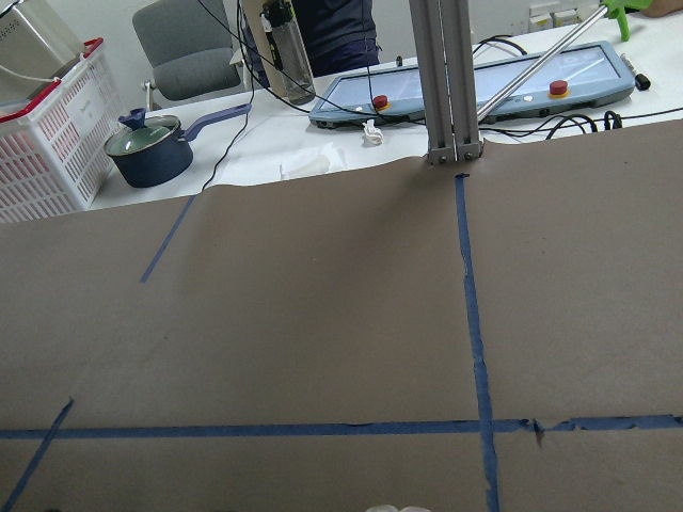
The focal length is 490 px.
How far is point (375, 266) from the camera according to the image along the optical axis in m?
0.535

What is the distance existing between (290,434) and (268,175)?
644mm

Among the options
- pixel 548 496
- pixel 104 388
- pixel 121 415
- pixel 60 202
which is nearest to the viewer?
pixel 548 496

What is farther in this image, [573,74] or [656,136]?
[573,74]

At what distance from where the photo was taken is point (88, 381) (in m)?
0.510

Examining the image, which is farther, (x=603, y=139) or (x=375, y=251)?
(x=603, y=139)

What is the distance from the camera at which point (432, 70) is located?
22.30 inches

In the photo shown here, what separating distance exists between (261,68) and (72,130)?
48.0 cm

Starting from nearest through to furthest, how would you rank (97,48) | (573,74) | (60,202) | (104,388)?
(104,388) < (573,74) < (60,202) < (97,48)

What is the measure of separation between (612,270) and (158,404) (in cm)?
43.8

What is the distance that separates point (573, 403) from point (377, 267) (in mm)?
235

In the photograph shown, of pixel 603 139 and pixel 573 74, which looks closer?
pixel 603 139

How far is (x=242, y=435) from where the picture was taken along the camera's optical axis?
415 millimetres

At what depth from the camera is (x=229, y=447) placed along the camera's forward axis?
0.409 m

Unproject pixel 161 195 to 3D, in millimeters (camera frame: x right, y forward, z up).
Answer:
(-370, 1008, 120)

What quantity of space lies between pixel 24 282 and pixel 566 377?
69.8 cm

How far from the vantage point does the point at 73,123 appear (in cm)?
102.4

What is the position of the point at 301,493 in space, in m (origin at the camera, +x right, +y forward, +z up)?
(-0.030, 0.364, -0.177)

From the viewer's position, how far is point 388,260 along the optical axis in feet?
1.756

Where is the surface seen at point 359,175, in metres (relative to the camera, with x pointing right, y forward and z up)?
(0.023, 0.683, 0.109)

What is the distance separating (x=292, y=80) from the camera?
1.168m

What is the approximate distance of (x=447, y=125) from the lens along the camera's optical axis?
0.607 metres

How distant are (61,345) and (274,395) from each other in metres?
0.292
